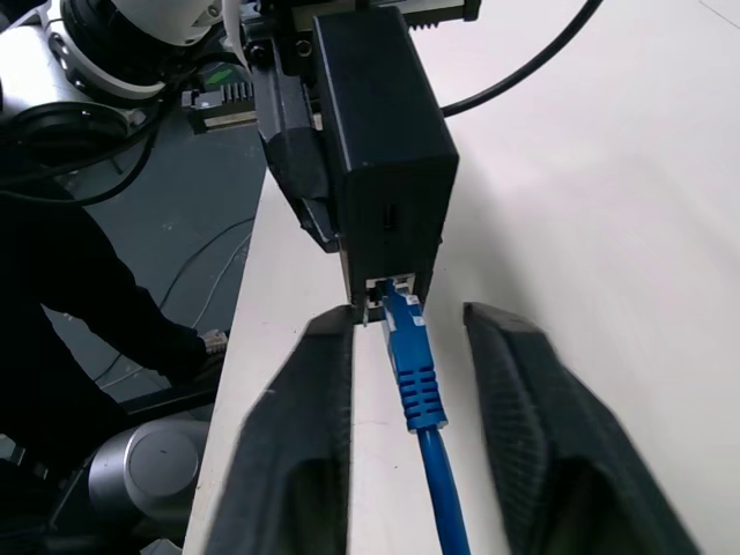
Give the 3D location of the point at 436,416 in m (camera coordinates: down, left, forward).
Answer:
(0.029, -0.015, 0.094)

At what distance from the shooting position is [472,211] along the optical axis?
0.959 feet

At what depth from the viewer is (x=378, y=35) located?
0.096 m

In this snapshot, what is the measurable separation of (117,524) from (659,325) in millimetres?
403

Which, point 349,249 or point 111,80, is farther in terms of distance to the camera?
point 111,80

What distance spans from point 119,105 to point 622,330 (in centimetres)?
29.1

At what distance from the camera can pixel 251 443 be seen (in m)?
0.063

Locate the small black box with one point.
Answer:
[379,140]

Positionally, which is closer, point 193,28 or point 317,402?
point 317,402

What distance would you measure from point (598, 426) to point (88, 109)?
0.280 meters

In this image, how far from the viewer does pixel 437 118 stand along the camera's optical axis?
84 millimetres

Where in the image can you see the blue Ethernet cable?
[412,368]

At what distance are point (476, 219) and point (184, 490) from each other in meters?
0.312

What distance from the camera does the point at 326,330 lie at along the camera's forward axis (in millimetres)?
85

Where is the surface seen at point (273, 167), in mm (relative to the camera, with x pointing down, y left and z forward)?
(-28, 23, 115)

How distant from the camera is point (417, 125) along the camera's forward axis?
0.273 ft

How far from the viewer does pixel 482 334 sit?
87 mm

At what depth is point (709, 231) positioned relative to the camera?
239mm

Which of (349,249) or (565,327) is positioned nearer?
(349,249)
